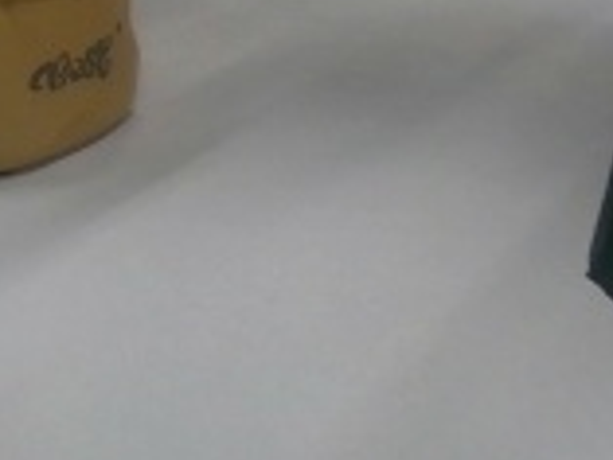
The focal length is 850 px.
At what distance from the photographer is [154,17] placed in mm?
524

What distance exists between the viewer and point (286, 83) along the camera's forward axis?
0.47 metres

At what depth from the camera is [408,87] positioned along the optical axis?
478 mm

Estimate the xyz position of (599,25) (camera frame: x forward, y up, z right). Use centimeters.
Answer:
(56.9, 13.0, 17.9)

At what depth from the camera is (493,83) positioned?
0.49 metres

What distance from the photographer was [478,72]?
50.3 centimetres

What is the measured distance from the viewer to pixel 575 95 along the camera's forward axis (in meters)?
0.49

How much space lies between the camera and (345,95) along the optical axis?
0.47 meters

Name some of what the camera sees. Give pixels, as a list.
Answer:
- holder (17,56)

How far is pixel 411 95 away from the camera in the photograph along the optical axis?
47.4 cm
